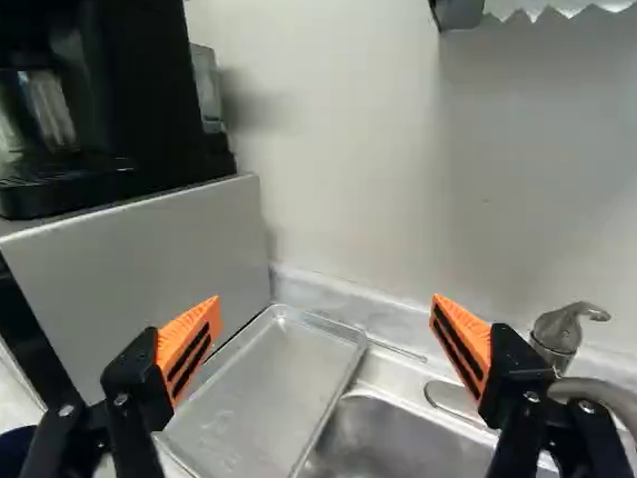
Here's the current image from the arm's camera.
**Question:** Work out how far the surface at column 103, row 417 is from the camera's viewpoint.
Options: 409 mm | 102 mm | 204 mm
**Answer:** 102 mm

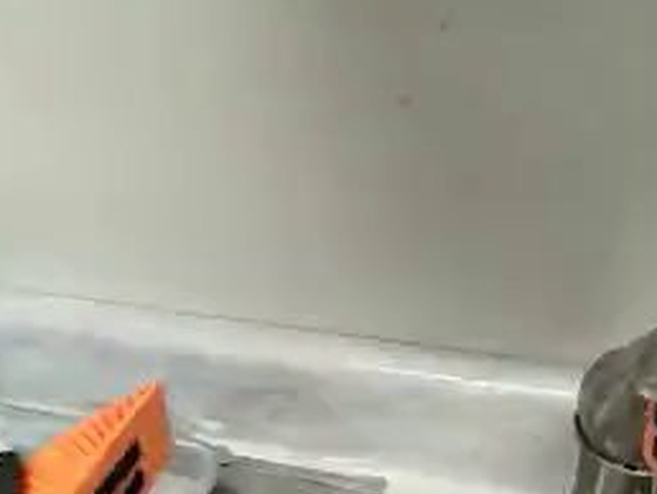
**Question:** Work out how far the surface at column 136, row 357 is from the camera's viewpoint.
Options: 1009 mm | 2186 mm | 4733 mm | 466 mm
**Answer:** 466 mm

